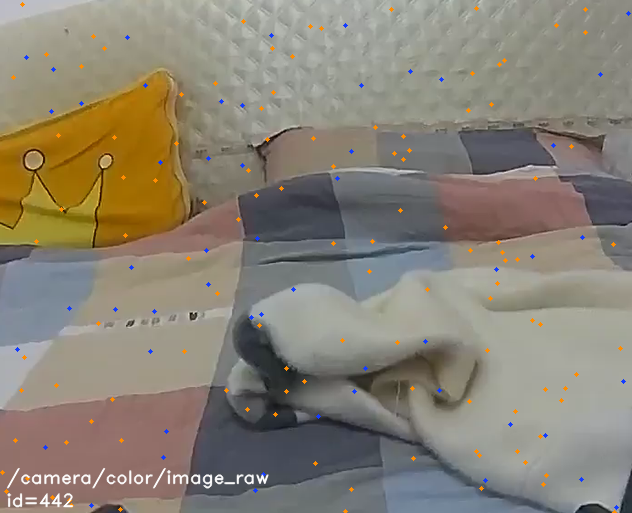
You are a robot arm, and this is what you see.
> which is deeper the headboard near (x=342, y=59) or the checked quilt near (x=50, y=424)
the headboard
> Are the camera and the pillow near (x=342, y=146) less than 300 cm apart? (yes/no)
yes
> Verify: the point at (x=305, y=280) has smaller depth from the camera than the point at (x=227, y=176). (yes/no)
yes
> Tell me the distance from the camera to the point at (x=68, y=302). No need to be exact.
96 cm
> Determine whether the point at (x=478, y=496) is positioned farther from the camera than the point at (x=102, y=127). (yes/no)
no
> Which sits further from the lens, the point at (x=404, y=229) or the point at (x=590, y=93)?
the point at (x=590, y=93)
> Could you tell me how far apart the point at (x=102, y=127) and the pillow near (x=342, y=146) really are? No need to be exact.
47 cm
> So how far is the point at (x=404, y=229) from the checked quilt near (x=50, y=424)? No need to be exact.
63 cm
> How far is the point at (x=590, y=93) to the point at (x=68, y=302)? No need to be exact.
110 cm
